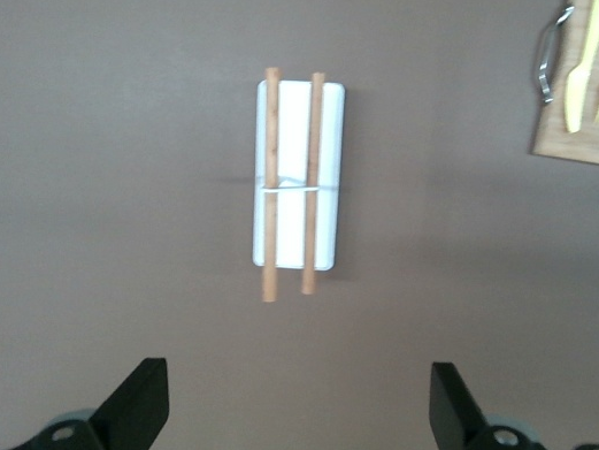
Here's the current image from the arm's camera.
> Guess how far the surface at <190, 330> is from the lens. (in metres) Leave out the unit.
0.638
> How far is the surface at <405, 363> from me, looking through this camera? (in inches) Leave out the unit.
24.4
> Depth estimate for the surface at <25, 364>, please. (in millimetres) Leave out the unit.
671
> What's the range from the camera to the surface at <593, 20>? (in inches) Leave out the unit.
19.4
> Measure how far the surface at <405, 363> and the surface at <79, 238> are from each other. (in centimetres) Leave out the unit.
48.0
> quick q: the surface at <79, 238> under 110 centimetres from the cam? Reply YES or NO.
YES
